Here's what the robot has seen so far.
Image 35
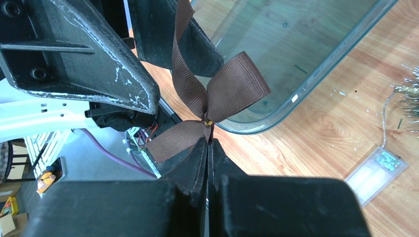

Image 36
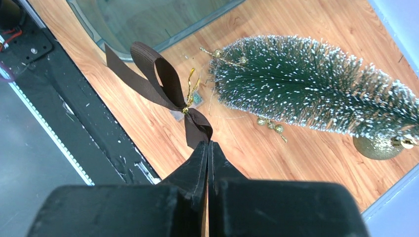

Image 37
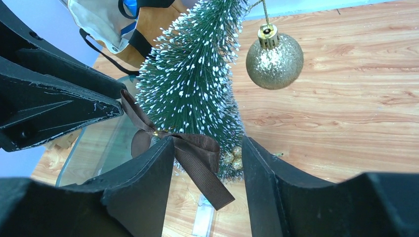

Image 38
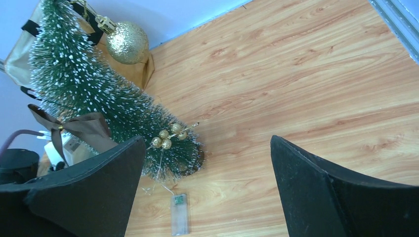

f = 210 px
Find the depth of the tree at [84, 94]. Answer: approx. 186 mm
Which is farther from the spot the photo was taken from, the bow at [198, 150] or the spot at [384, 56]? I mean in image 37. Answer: the spot at [384, 56]
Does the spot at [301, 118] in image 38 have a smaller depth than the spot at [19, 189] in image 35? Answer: yes
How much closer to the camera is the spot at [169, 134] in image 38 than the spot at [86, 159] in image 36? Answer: 151 mm
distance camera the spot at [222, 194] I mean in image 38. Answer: approx. 424 mm
